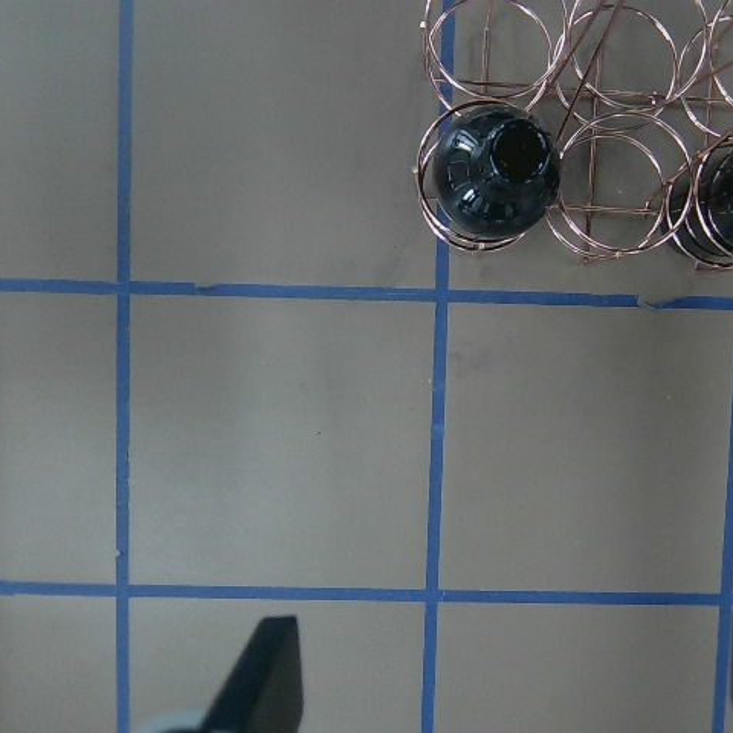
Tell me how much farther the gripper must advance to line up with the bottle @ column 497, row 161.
6 in

